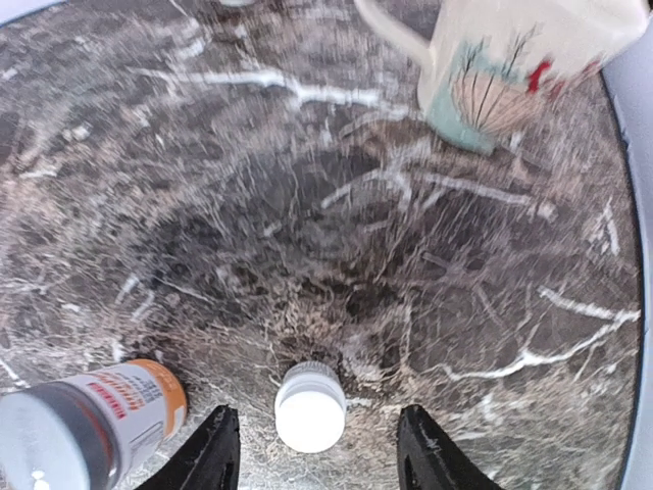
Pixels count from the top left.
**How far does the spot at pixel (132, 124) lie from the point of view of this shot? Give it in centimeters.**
21.6 centimeters

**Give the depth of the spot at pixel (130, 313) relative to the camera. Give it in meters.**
0.195 meters

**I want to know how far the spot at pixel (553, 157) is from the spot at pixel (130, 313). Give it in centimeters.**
31.6 centimeters

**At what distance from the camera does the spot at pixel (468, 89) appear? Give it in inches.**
6.3 inches

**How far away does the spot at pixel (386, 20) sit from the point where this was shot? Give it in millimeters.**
148 millimeters

